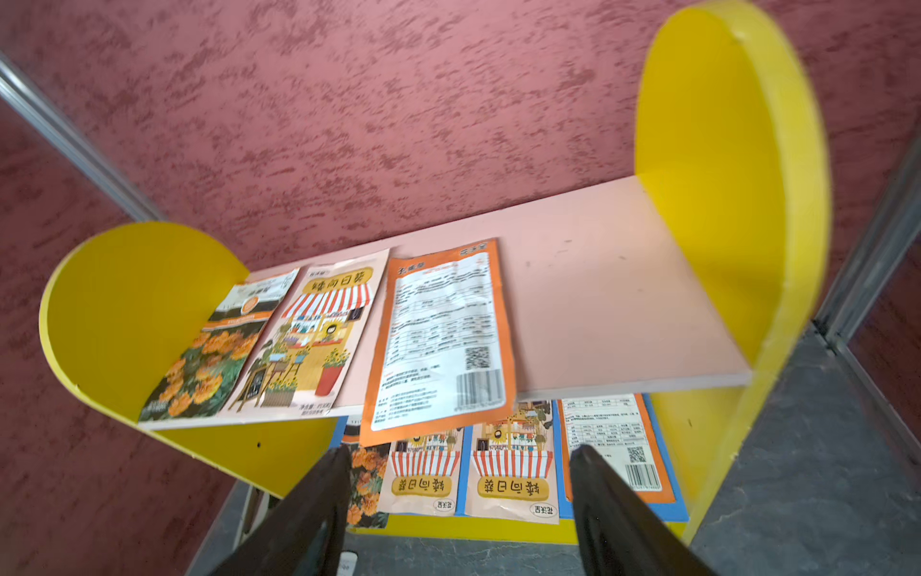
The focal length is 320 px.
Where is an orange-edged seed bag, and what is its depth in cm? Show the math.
Location: (444, 339)
Endpoints: (375, 350), (510, 330)
Apparent size = √((510 - 375)² + (350 - 330)²) = 136 px
Real size ≈ 10.8 cm
Depth = focal length × real size / apparent size = 320 × 10.8 / 136 = 25.4 cm
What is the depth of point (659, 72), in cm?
21.5
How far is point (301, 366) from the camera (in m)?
0.277
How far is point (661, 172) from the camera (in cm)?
24.4
